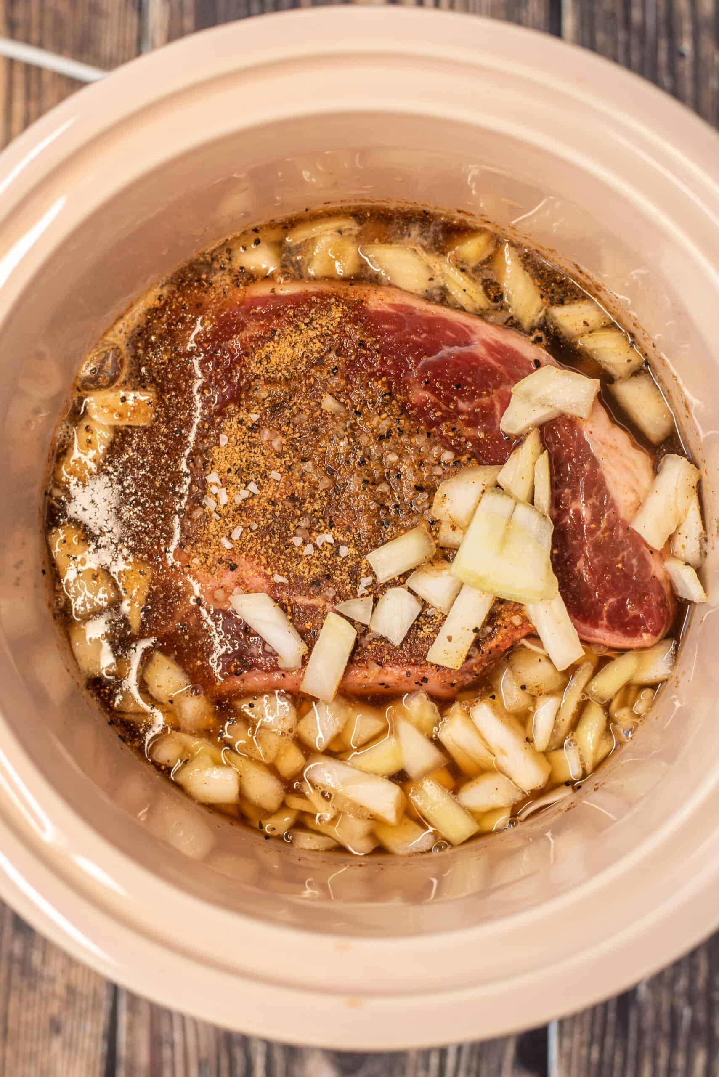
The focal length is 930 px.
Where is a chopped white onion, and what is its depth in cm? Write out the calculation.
Pixel: (507, 550)
Edge pixels: (482, 497), (531, 601)
Apparent size = √((531 - 482)² + (601 - 497)²) = 115 px
Real size ≈ 3.4 cm
Depth = focal length · real size / apparent size = 930 · 3.4 / 115 = 27.5 cm
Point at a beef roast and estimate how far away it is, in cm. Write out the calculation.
Pixel: (382, 472)
Edge pixels: (197, 403), (666, 584)
Apparent size = √((666 - 197)² + (584 - 403)²) = 503 px
Real size ≈ 15.6 cm
Depth = focal length · real size / apparent size = 930 · 15.6 / 503 = 28.8 cm
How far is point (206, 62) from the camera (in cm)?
23.3
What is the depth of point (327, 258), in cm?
30.2
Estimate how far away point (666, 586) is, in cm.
29.7
